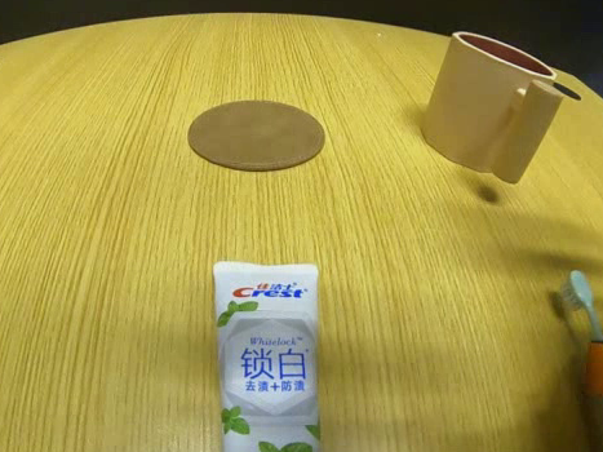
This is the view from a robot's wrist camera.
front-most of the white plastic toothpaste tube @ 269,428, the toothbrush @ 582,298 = the white plastic toothpaste tube
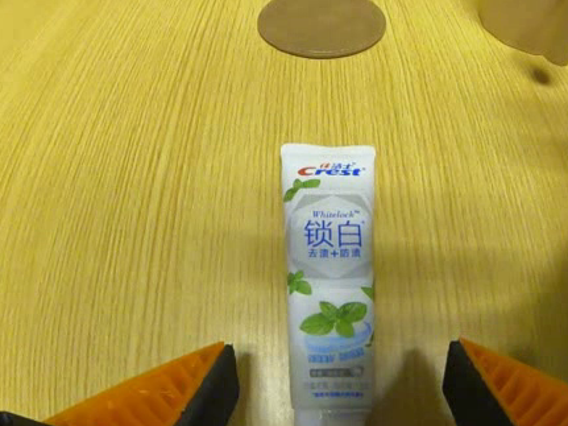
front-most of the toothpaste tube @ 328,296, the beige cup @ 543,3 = the toothpaste tube
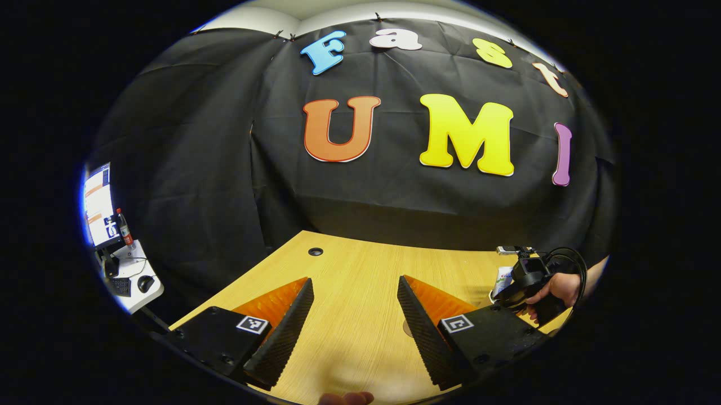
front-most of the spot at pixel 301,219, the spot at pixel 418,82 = the spot at pixel 418,82
